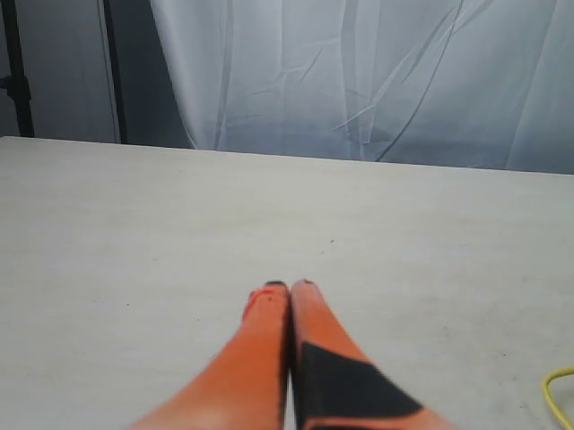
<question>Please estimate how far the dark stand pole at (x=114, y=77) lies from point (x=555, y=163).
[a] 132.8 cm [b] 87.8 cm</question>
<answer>[b] 87.8 cm</answer>
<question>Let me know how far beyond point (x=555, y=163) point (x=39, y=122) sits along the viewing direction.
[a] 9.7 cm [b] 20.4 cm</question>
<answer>[b] 20.4 cm</answer>
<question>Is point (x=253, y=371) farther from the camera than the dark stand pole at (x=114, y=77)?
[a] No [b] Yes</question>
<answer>[a] No</answer>
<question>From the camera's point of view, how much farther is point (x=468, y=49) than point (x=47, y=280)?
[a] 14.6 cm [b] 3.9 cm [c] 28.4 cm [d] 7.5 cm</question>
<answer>[c] 28.4 cm</answer>
